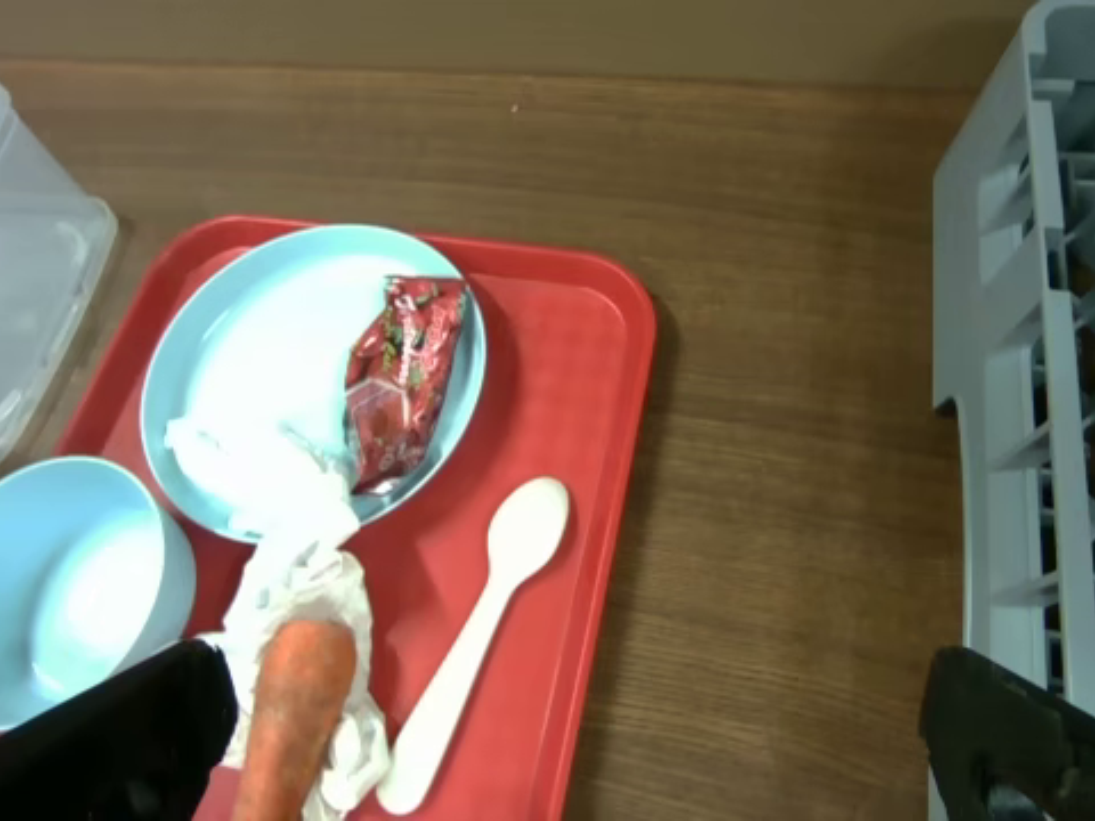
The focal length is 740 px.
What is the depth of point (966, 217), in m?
0.354
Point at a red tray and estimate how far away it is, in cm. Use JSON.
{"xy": [566, 306], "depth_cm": 40.1}
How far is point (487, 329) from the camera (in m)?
0.400
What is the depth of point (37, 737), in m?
0.066
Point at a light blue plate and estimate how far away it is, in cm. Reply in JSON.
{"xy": [247, 368], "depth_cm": 40.6}
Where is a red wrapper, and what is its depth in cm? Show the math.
Position in the image: (400, 366)
Edge pixels: (369, 488), (421, 280)
Size in pixels = sqrt((421 - 369)^2 + (488 - 280)^2) = 214 px
Real size: about 11.2 cm
Distance from the camera = focal length * real size / size in pixels = 740 * 11.2 / 214 = 38.7 cm
